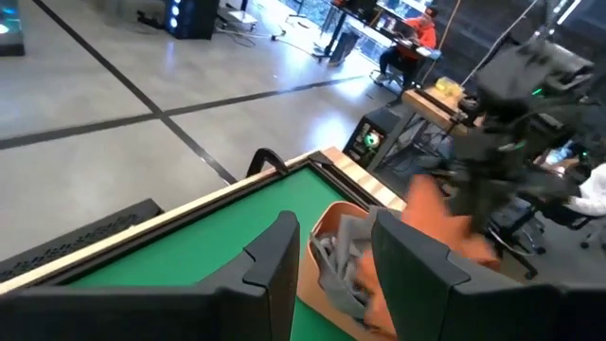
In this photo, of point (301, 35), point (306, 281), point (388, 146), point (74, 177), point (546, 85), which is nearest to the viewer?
point (546, 85)

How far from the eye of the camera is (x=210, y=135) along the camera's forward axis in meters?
2.232

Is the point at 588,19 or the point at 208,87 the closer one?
the point at 208,87

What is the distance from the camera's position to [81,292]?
0.117 ft

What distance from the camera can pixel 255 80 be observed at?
332.3 cm

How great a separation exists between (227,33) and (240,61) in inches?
32.99

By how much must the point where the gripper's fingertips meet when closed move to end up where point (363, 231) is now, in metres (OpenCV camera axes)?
(0.088, 0.079, 0.414)

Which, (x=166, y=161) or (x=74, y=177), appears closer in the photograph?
(x=74, y=177)

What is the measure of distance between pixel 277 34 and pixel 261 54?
108.5 cm

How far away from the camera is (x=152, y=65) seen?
2.704m

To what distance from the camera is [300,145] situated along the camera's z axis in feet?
8.722

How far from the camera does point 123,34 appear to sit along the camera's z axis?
2.943m

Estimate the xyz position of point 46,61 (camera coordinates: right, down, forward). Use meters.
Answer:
(-1.847, -0.806, 2.161)

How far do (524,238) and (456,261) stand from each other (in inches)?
148.33

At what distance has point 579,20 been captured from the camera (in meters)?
3.529

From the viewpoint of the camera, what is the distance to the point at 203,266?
531mm

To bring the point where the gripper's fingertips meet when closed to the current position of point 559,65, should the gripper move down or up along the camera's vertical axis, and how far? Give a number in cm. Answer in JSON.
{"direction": "up", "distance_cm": 14.3}

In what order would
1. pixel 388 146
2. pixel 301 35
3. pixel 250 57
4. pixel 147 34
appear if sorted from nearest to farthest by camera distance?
1. pixel 388 146
2. pixel 147 34
3. pixel 250 57
4. pixel 301 35

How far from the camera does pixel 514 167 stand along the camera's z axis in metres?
0.356

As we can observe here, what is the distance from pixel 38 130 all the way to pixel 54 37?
1279mm

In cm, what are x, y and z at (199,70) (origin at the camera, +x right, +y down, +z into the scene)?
(-104.3, -101.3, 298.5)

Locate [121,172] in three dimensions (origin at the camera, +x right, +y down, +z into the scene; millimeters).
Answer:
(-1007, -7, 1663)

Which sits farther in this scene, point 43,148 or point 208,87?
point 208,87

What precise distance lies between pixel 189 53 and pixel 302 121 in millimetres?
1419

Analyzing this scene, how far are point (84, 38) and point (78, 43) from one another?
0.111 metres

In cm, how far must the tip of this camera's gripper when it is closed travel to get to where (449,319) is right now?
5.5

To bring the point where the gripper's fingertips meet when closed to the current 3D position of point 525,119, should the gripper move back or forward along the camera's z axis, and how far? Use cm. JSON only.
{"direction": "forward", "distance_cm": 24.5}
